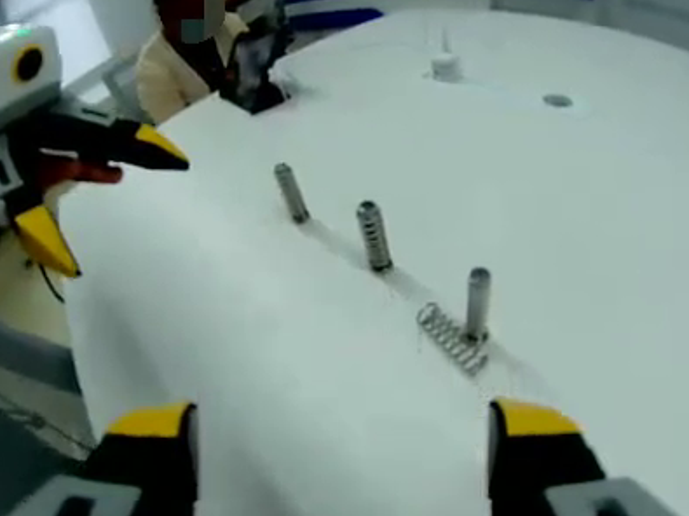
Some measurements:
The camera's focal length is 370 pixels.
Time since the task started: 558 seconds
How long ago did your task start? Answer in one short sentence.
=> The task started 558 seconds ago.
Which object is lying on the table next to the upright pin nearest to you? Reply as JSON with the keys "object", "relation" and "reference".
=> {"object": "coiled spring", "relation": "next to", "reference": "nearest upright pin"}
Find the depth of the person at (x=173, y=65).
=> 0.858 metres
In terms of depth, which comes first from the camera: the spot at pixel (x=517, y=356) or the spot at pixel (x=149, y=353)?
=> The spot at pixel (x=517, y=356)
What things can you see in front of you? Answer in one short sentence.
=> I can see a white table with three upright metal pins and coiled springs, another robot gripper, and a person in the background.
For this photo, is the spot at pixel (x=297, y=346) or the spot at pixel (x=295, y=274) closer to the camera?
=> The spot at pixel (x=297, y=346)
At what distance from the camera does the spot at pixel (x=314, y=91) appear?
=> 0.569 metres
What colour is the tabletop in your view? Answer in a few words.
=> It is white.
